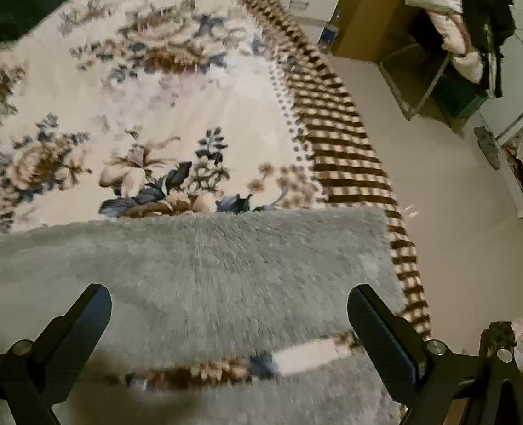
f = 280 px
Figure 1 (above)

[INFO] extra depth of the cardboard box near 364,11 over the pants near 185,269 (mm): 858
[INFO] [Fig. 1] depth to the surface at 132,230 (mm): 303
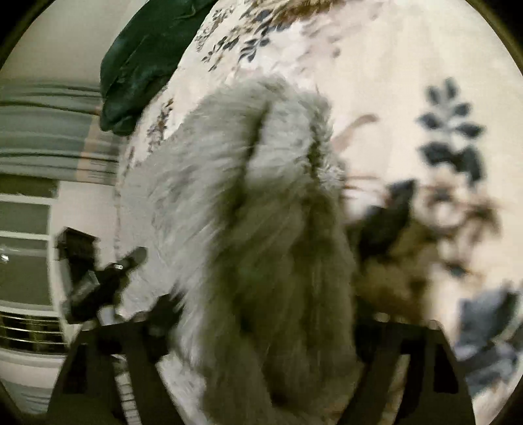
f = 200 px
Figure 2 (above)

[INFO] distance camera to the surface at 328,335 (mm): 69
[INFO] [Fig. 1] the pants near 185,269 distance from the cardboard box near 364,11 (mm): 1564
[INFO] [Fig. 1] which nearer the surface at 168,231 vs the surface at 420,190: surface at 168,231
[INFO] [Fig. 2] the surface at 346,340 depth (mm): 65
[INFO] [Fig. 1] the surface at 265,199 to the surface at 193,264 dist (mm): 120
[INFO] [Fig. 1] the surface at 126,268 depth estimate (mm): 283
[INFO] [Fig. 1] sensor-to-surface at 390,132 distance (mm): 1276
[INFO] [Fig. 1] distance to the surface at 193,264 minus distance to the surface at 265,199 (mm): -51
